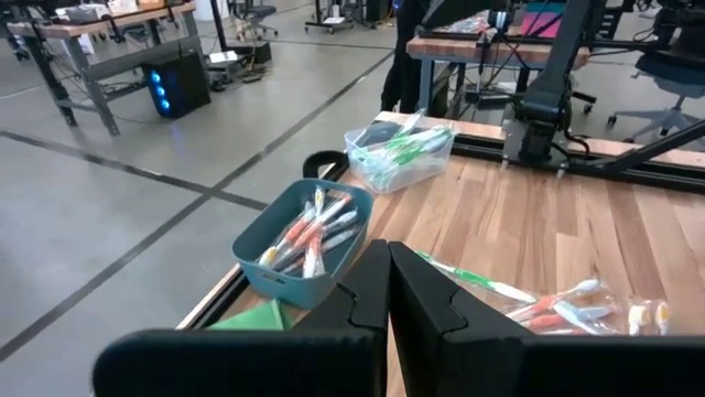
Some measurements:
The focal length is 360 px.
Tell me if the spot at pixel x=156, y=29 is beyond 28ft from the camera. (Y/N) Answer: N
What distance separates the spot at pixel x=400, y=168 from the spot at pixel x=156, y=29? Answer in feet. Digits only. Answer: 13.1
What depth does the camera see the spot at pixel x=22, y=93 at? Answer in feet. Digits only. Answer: 13.0
